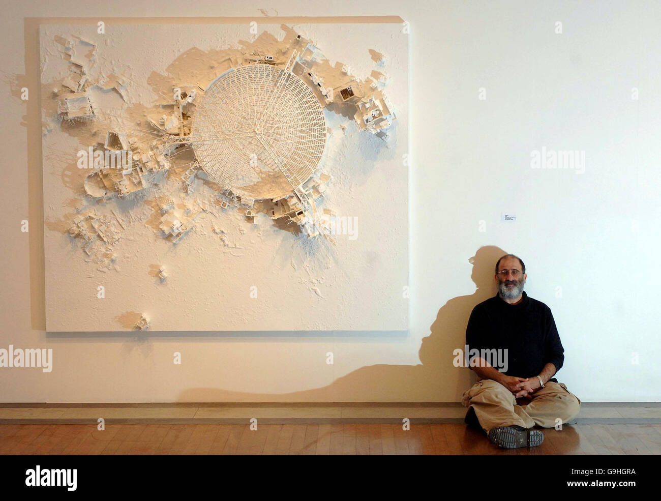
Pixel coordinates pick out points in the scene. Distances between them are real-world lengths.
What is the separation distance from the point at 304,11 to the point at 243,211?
1.22 metres

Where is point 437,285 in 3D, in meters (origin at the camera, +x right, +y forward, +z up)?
(0.65, 3.77, -0.21)

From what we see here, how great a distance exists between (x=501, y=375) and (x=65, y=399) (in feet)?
8.66

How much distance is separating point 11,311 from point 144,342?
32.8 inches

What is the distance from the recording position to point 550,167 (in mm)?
3695

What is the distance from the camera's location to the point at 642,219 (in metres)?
3.73

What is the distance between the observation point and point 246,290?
12.2 feet

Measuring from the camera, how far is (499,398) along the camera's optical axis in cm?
340

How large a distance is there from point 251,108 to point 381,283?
50.3 inches

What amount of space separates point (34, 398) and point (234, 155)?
6.40 ft

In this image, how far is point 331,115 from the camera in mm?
3615

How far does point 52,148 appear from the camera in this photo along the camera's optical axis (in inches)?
144

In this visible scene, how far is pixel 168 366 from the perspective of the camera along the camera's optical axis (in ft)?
12.4

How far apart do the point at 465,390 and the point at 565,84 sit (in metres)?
1.93

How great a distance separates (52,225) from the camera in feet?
12.1

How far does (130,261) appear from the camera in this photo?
3725mm

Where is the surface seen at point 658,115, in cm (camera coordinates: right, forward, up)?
(195, 368, 80)

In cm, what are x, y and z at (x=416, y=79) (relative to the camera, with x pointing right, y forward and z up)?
(51, 365, 101)
